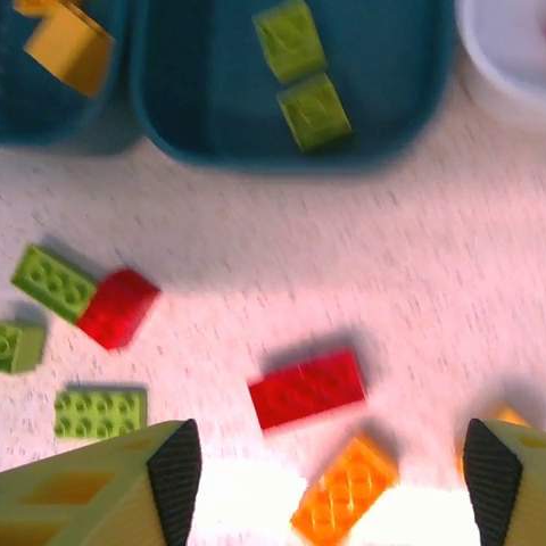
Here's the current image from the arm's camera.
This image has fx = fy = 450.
[request] Nudging the small green studded plastic brick at [88, 414] so it sits further from the image's vertical centre line means moving it which way, right or left?
Options: right | left
[reply] left
[request] Suppose the robot is aiming for the red lego at [325, 383] but is positioned above the green lego brick at [47, 278] by mistake. To fix this, should it move left or right?
Options: right | left
[reply] right
[request] If you removed whichever of the green lego brick at [47, 278] or the red lego at [325, 383] is further left in the image, which would remain?
Options: the green lego brick | the red lego
[reply] the red lego
